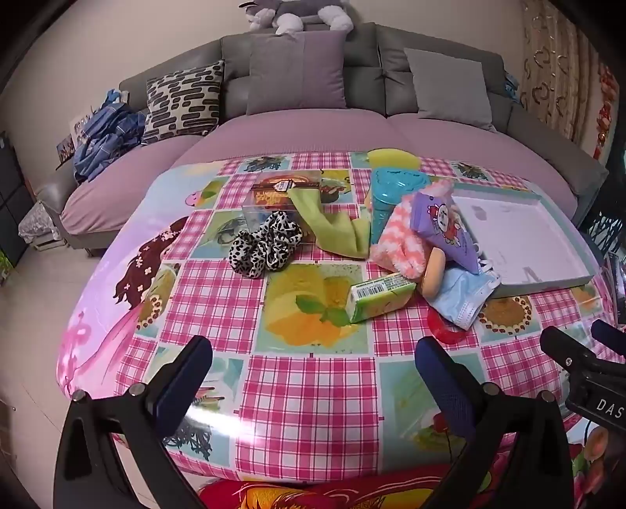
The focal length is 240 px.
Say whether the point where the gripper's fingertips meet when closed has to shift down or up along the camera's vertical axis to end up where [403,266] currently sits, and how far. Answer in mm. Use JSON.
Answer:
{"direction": "up", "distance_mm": 38}

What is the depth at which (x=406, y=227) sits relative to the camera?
8.59 inches

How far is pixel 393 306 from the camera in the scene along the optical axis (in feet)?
0.758

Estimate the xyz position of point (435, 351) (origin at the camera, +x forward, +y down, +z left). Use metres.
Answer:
(0.088, 0.035, -0.052)

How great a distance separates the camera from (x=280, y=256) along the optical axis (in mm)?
285

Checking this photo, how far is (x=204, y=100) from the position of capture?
78.3 cm

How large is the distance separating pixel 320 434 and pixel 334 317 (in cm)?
12.2

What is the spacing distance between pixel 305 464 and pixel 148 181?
86.2 centimetres

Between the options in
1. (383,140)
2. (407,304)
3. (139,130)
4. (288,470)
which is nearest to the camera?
(288,470)

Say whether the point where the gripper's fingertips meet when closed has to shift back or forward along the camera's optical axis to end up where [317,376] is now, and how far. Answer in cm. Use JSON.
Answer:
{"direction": "forward", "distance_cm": 7.8}

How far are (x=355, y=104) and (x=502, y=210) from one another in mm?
819

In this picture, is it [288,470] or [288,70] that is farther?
[288,70]

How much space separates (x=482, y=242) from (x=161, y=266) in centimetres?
49.2

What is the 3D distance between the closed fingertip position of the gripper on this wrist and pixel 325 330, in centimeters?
11.5

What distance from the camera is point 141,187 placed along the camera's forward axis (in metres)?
0.631

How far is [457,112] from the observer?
71.7cm

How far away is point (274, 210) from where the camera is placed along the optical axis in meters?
0.286

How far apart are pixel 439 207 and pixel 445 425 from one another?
0.700ft

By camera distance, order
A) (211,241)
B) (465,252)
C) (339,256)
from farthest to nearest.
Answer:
(211,241)
(339,256)
(465,252)

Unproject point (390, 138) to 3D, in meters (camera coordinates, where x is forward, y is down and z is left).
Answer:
(0.628, -0.402, -0.239)

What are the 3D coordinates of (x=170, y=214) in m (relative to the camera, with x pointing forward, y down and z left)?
(0.395, -0.105, 0.272)

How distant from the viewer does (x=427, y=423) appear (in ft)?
0.542

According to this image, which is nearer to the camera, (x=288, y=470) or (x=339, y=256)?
(x=288, y=470)

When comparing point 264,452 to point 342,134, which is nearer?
point 264,452

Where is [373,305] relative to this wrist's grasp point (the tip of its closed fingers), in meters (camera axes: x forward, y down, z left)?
(0.086, -0.002, -0.058)

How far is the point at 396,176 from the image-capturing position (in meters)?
0.266

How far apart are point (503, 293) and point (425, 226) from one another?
0.508 ft
